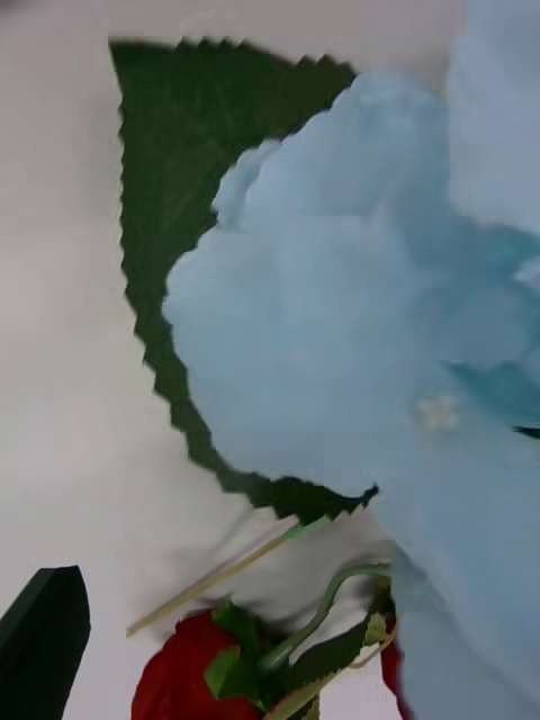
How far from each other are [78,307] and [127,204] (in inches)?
1.45

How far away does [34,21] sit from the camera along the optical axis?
9.3 centimetres

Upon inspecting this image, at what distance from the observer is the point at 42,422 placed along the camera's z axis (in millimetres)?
153

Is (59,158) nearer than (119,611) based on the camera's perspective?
Yes

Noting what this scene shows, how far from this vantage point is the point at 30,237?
118 millimetres

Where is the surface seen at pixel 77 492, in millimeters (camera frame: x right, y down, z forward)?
(-73, 51, 172)

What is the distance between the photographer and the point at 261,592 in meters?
0.20

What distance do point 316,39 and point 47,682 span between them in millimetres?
143

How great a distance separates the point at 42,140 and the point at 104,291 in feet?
0.13

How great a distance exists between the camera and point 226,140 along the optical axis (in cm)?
9.3

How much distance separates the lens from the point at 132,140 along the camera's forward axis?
0.10 meters

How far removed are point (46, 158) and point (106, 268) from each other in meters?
0.03

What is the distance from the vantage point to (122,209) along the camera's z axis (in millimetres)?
112

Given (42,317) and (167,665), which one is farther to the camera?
(167,665)

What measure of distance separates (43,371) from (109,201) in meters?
0.06

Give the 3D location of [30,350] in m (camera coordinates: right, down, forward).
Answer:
(-0.073, -0.003, 0.138)

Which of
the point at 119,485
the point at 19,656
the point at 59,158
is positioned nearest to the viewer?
the point at 19,656

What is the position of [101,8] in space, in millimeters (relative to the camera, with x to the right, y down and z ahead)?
(-34, -74, 91)

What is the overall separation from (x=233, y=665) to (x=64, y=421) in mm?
127

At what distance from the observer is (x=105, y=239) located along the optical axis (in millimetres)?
118

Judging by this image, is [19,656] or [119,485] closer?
[19,656]

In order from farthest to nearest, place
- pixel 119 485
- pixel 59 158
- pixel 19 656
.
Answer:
pixel 119 485, pixel 59 158, pixel 19 656

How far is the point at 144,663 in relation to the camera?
24.8cm
